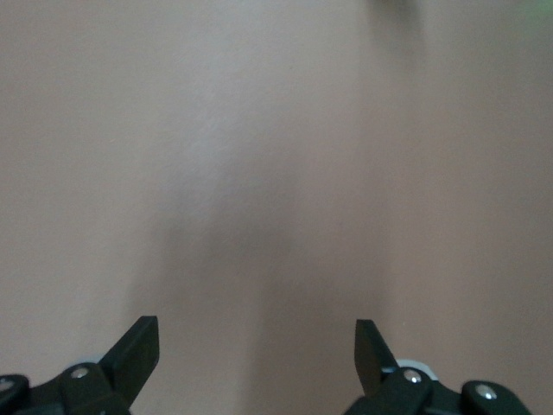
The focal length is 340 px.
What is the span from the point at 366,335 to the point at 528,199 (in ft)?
1.241

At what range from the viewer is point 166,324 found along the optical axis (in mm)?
259

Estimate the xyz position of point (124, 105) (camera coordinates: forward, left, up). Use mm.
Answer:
(303, 141, 97)

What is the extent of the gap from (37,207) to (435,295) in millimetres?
359

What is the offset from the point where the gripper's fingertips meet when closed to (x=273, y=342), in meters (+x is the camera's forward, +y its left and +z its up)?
(0.111, -0.006, -0.046)

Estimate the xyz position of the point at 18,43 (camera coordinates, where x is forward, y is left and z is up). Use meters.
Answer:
(0.295, 0.231, 0.149)

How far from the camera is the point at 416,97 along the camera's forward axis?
1.312ft

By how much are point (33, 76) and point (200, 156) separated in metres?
0.159

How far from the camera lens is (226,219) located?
0.972 ft

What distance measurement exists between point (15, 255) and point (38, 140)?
0.096 m

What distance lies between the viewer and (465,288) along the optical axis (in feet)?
1.106

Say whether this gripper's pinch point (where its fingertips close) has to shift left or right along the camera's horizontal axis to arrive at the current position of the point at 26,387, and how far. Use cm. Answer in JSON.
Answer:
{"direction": "left", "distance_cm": 6.4}

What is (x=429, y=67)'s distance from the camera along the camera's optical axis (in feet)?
1.384

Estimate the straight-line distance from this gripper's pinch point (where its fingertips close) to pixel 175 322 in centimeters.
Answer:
12.2

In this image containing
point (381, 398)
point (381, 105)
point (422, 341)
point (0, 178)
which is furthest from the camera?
point (381, 105)

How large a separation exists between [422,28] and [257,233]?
0.365 metres

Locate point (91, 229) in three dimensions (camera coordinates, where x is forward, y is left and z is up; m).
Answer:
(0.265, 0.150, -0.015)

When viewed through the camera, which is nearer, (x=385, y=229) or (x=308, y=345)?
(x=308, y=345)

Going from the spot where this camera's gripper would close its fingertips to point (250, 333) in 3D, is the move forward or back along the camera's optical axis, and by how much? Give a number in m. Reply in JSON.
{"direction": "forward", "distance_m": 0.109}

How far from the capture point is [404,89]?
39.8 cm

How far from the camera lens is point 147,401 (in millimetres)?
241

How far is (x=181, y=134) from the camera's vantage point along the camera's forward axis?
309 millimetres

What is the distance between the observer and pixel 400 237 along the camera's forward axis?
0.336 metres

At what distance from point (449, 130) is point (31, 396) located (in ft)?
1.424

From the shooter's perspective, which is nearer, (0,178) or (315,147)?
(0,178)

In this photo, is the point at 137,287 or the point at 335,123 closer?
the point at 137,287

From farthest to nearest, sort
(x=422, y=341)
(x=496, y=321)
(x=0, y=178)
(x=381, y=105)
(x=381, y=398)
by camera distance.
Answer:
(x=381, y=105), (x=496, y=321), (x=422, y=341), (x=0, y=178), (x=381, y=398)
